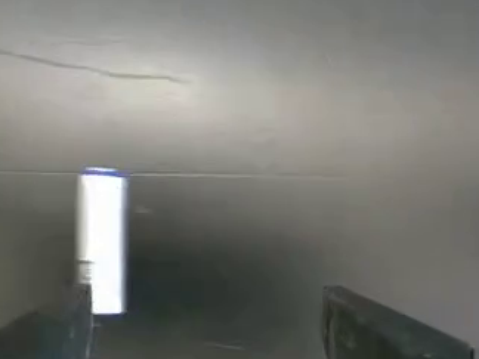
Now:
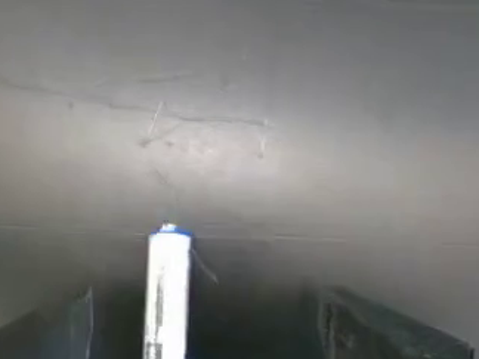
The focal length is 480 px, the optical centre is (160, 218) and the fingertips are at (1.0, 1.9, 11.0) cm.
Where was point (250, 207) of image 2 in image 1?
[172, 150]
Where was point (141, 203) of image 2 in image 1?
[80, 148]
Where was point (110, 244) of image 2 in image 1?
[51, 183]
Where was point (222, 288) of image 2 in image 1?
[150, 217]
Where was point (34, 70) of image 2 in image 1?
out of view
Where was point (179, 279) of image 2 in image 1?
[112, 211]
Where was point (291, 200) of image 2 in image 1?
[207, 144]
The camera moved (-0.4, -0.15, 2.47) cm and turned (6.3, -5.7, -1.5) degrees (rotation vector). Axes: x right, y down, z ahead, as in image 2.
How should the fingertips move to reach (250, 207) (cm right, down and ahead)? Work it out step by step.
In image 1: (172, 150)
Lens distortion: small
Corrected for the turn = (172, 150) rotated by (-6.3, 5.7, 1.5) degrees = (221, 204)
Disparity in x = 221 − 250 = -29 px
Pixels from centre = 221 − 160 = 61 px
Depth = (focal length × move right − pixels from centre × move ahead) / disparity = (480 × (-0.4) − 61 × 2.47) / (-29) = (-192 − 150.67) / (-29) = -342.67 / (-29) = 11.8 cm
Right of the camera = (x − centre x) × depth / focal length = (250 − 160) × 11.8 / 480 = 2.2 cm
Down from the camera = (y − centre y) × depth / focal length = (207 − 218) × 11.8 / 480 = -0.3 cm
From the fingertips = (right, down, depth) − fingertips = (2.2, -0.3, 11.8) − (1.0, 1.9, 11.0) = (1.2, -2.2, 0.8) cm
Would closing now pinch that exact spot? no
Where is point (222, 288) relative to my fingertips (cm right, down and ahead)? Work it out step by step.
In image 1: (150, 217)
Lens distortion: small
Corrected for the turn = (150, 217) rotated by (-6.3, 5.7, 1.5) degrees = (197, 270)
Disparity in x = 197 − 222 = -25 px
Pixels from centre = 197 − 160 = 37 px
Depth = (focal length × move right − pixels from centre × move ahead) / disparity = (480 × (-0.4) − 37 × 2.47) / (-25) = (-192 − 91.39) / (-25) = -283.39 / (-25) = 11.3 cm
Right of the camera = (x − centre x) × depth / focal length = (222 − 160) × 11.3 / 480 = 1.5 cm
Down from the camera = (y − centre y) × depth / focal length = (288 − 218) × 11.3 / 480 = 1.6 cm
From the fingertips = (right, down, depth) − fingertips = (1.5, 1.6, 11.3) − (1.0, 1.9, 11.0) = (0.5, -0.3, 0.3) cm
Would closing now pinch that exact spot? yes
